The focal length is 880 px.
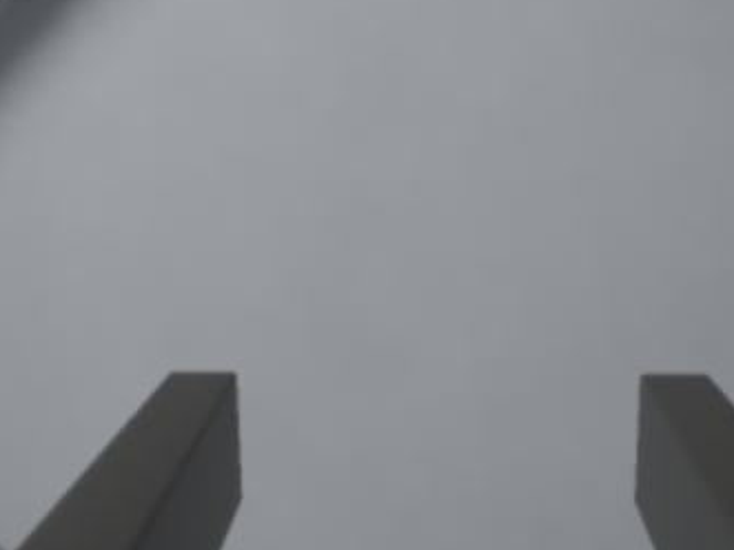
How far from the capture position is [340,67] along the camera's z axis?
0.23m

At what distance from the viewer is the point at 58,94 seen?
0.23m

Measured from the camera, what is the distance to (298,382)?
241mm

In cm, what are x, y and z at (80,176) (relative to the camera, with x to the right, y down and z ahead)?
(-7.5, -2.6, 23.7)

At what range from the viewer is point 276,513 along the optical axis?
0.24 metres

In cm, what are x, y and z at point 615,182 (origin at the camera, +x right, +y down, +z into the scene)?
(6.7, -2.5, 23.5)

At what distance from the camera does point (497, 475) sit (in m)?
0.24

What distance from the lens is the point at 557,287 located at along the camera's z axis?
0.24 metres

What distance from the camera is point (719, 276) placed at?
0.24 meters

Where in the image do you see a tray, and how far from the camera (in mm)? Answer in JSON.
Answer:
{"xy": [426, 198], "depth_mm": 236}

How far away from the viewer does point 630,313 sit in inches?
9.36
